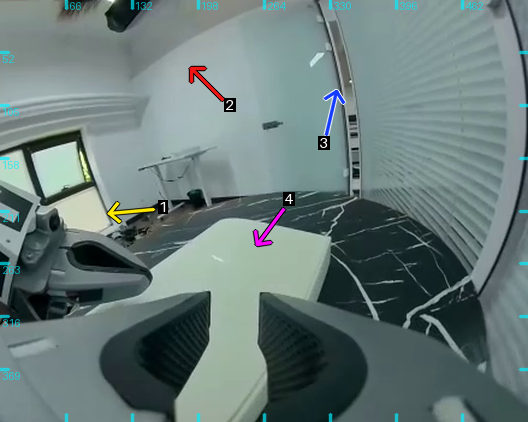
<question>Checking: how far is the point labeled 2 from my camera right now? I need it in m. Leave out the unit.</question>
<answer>2.01</answer>
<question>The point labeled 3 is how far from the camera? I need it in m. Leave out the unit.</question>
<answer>1.69</answer>
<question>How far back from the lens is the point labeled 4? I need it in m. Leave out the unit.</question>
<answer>0.31</answer>
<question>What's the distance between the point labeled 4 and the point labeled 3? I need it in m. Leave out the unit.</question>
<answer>2.05</answer>
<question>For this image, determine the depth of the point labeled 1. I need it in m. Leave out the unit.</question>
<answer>2.49</answer>
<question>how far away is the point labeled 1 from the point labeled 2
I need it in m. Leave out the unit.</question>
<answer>2.73</answer>
